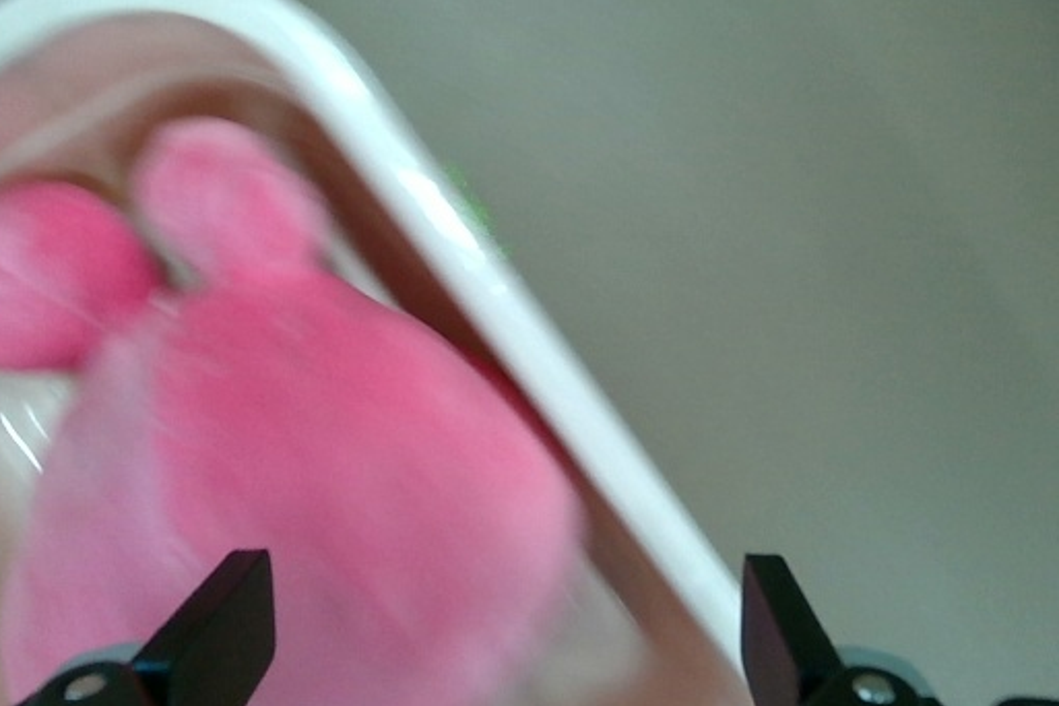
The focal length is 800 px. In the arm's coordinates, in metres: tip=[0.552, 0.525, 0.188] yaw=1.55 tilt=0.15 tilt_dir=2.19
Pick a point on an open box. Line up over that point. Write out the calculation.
Open box: at (502, 343)
Spot straight below the gripper: (502, 495)
Offset right in the picture ≈ 0.000 m
Offset up in the picture ≈ 0.043 m
Picture right, in the arm's axes = (cos(yaw), sin(yaw)) = (cos(1.55), sin(1.55)) = (0.021, 1.000)
Picture up, in the arm's axes = (-sin(yaw), cos(yaw)) = (-1.000, 0.021)
Move = offset right * picture right + offset up * picture up = 0.000 * (0.021, 1.000) + 0.043 * (-1.000, 0.021) = (-0.043, 0.001) m
Goal = tip + move = (0.552, 0.525) + (-0.043, 0.001) = (0.509, 0.526) m
Distance to move = sqrt((-0.043)^2 + 0.001^2) = 0.043 m
Lined up before moving (within 0.02 m)? 0.043 >= 0.02, so no
